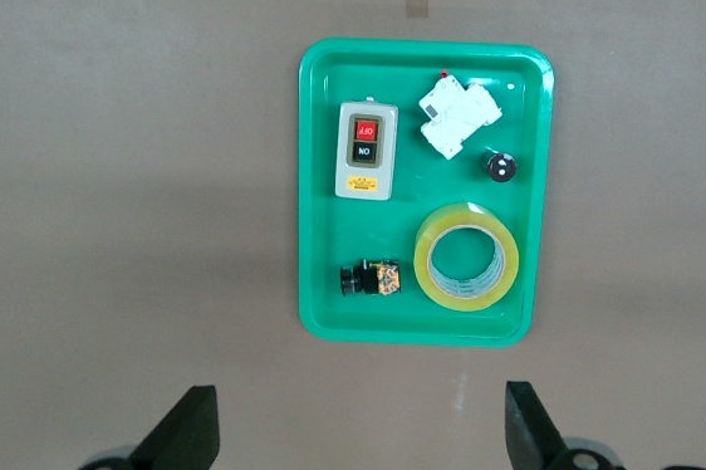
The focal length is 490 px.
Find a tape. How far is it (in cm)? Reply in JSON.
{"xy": [472, 294], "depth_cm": 52.9}
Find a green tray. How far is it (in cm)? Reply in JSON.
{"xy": [342, 231], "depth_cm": 56.2}
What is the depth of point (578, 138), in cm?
53.6
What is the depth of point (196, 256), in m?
0.572
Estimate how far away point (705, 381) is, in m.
0.591
